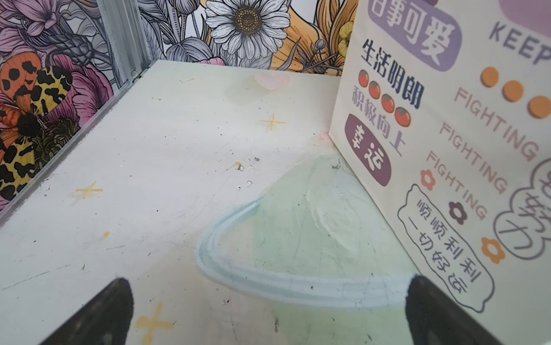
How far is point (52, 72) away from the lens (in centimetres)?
32.2

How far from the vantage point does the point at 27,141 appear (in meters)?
0.309

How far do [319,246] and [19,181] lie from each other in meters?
0.328

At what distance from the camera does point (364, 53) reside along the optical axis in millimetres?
221

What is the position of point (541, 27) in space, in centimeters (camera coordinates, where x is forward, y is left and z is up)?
(10.6, -10.4, 5.3)

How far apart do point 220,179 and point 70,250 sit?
0.126 metres

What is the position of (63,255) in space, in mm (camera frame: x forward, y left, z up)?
(221, 160, -57)

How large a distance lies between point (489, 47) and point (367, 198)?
16.0 cm

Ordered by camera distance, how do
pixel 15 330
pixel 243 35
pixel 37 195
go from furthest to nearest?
1. pixel 243 35
2. pixel 37 195
3. pixel 15 330

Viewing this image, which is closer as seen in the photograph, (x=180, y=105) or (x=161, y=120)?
(x=161, y=120)

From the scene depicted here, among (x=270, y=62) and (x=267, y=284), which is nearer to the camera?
(x=267, y=284)

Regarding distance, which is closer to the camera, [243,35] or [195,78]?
[195,78]

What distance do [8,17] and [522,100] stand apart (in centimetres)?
41.5

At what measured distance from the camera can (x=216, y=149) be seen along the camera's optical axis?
30.2 centimetres

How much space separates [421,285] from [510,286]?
0.099 m

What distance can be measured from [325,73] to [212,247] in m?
0.330

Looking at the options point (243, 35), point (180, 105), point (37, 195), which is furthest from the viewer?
point (243, 35)

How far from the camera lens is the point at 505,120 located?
0.131m

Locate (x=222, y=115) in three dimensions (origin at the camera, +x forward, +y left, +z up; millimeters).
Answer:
(342, 66, 68)

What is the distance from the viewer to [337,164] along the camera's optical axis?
295mm

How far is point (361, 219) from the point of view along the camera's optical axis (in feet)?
0.829

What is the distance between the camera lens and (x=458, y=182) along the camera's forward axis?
167mm

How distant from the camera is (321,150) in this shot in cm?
30.7
